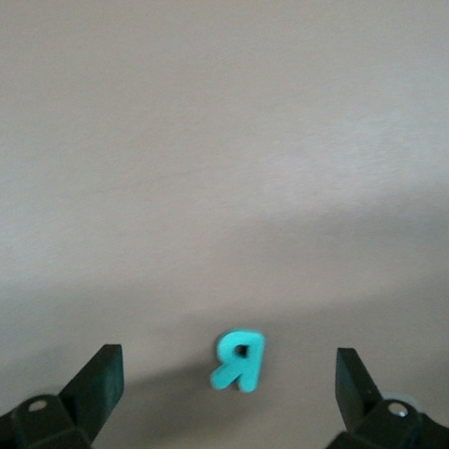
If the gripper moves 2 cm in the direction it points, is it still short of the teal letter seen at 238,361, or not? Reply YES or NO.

YES

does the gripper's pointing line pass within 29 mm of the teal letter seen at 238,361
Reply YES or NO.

YES

